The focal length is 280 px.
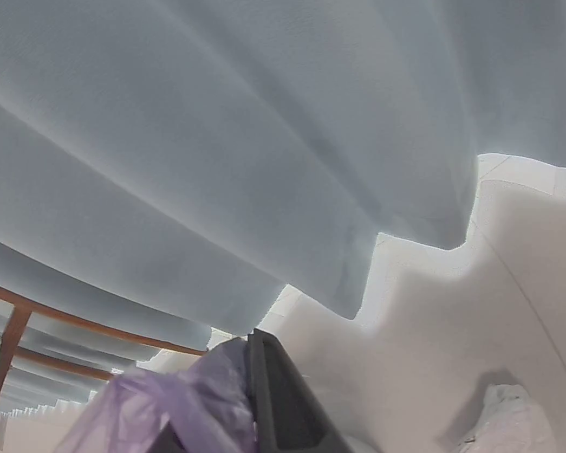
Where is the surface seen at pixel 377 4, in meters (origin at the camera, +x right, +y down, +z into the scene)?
(0.055, -0.119, 0.122)

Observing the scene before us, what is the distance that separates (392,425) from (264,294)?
0.29 meters

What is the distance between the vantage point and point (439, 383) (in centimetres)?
31.4

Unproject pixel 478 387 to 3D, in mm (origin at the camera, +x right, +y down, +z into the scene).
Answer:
(240, 198, 282)

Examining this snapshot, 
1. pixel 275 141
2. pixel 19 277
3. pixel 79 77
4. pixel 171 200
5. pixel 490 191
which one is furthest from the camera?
pixel 490 191

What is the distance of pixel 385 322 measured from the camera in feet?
1.31

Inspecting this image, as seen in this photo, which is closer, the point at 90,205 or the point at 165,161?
the point at 165,161

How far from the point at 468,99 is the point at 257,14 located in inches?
10.80

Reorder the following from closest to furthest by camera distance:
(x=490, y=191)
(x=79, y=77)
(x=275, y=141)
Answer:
(x=79, y=77) < (x=275, y=141) < (x=490, y=191)

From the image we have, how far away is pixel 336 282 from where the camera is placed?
1.110 ft

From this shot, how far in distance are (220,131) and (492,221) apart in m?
0.39

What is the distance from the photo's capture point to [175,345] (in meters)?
0.50

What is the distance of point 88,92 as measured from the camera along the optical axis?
13.5 cm

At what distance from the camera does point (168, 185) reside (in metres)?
0.18

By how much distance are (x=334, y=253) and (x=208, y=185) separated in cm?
17.9

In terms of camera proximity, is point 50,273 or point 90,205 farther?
point 50,273

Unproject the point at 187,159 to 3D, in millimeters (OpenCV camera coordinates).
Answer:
(-68, -47, 187)

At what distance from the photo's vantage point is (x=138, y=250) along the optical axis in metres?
0.33

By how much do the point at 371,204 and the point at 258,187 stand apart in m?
0.17

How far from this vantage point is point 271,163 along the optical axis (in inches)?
9.55

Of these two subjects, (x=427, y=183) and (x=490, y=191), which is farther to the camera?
(x=490, y=191)

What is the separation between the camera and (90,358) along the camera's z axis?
569 millimetres

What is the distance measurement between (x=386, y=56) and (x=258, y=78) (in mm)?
105
